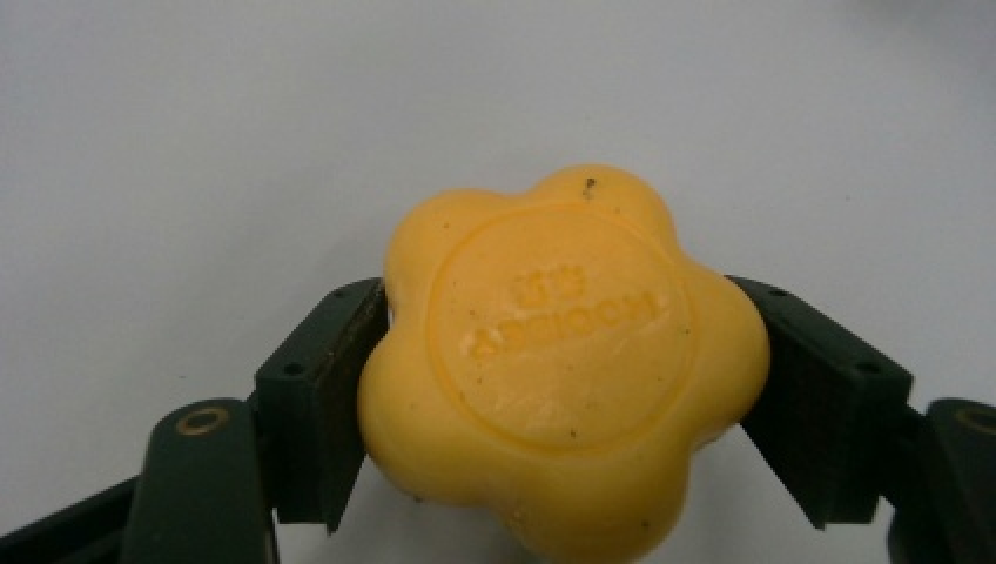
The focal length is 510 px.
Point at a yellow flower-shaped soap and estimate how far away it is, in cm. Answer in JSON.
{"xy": [569, 360], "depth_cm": 6.7}
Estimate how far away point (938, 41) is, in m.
0.153
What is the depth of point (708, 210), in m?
0.134
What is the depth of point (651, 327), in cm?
6.9
